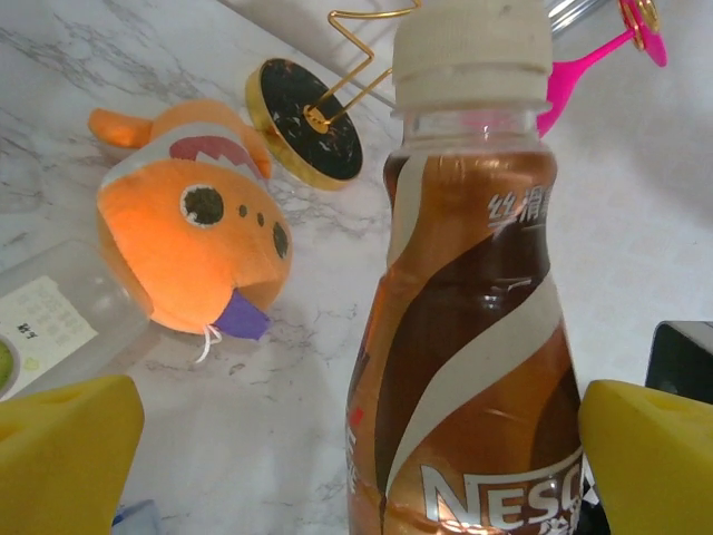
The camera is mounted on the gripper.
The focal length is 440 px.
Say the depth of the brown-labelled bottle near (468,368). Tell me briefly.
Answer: Maybe 8.7 centimeters.
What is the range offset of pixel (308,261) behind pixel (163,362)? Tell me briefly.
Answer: Roughly 14.0 centimeters farther from the camera.
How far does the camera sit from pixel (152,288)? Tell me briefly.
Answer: Looks like 20.8 centimeters.
